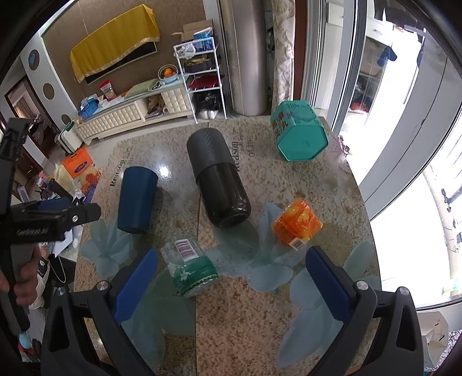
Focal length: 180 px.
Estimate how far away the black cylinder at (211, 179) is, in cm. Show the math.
Actual size ≈ 6.9 cm
Edge pixels: (197, 185), (237, 170)
Apparent size = √((237 − 197)² + (185 − 170)²) = 43 px
Depth = focal length × actual size ÷ apparent size = 180 × 6.9 ÷ 43 = 28.9 cm
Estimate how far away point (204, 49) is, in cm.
103.2
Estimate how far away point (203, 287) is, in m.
0.221
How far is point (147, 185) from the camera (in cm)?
30.5
